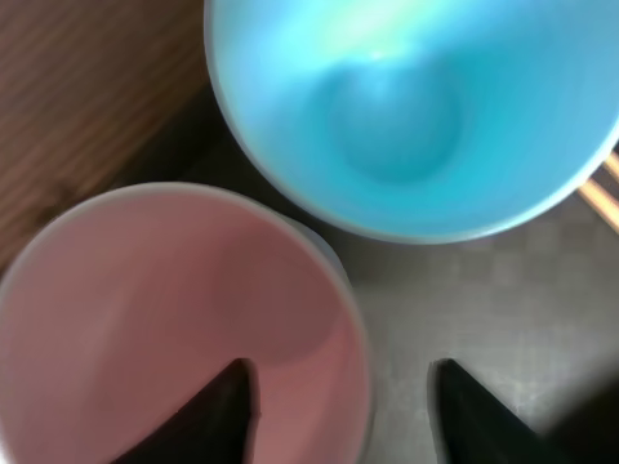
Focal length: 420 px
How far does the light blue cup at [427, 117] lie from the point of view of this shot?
150 mm
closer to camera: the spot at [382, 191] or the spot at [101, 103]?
The spot at [382, 191]
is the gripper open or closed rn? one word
Open
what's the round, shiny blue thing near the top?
It's a light blue cup or bowl.
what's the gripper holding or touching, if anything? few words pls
nothing gripped, jaws apart
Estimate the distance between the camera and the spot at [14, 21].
176 mm
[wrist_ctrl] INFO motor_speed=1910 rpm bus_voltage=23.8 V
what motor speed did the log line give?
The log gives a motor speed of 1910 rpm.
